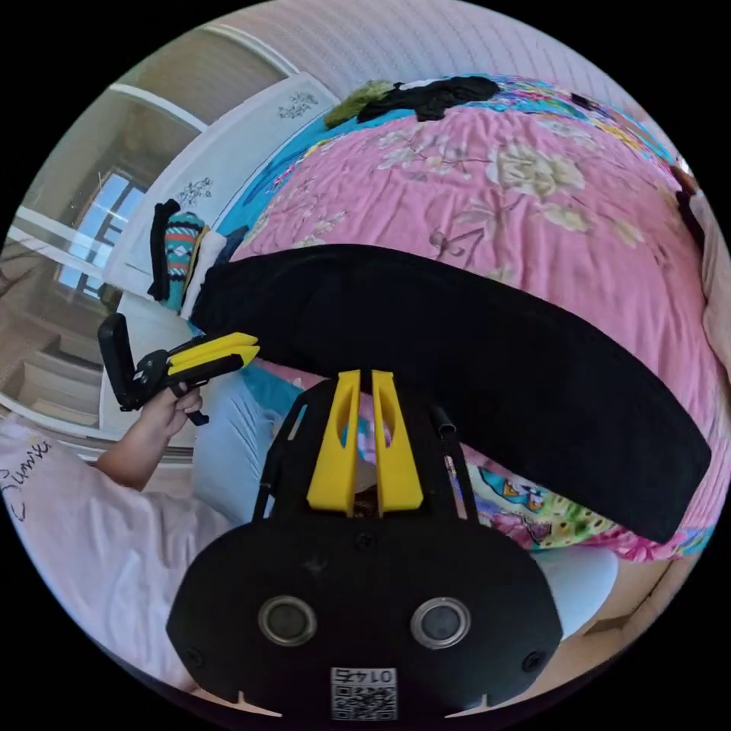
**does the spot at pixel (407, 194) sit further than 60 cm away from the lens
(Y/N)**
N

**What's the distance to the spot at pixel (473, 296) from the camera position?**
19.9 cm

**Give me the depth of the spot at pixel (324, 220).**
37.6 cm

